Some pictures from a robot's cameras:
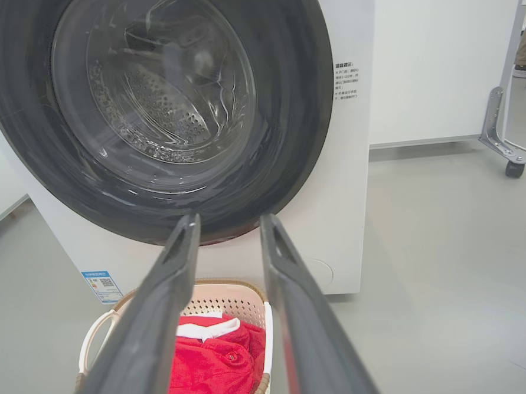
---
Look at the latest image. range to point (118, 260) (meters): 0.598
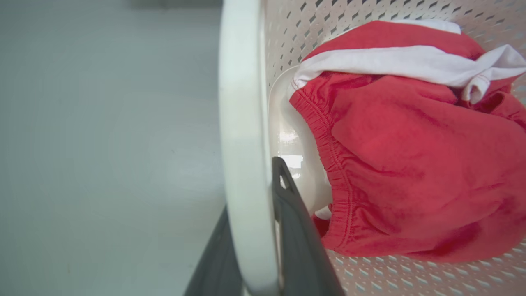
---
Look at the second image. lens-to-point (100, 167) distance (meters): 0.221
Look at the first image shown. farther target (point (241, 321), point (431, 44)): point (431, 44)
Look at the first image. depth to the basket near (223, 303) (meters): 0.550
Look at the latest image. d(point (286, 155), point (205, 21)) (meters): 0.200
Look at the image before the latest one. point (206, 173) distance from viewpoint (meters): 0.498
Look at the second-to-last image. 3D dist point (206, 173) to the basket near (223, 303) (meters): 0.252
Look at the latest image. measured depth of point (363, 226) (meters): 0.147
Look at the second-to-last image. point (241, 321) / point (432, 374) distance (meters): 0.339
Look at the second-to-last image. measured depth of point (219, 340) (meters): 0.490
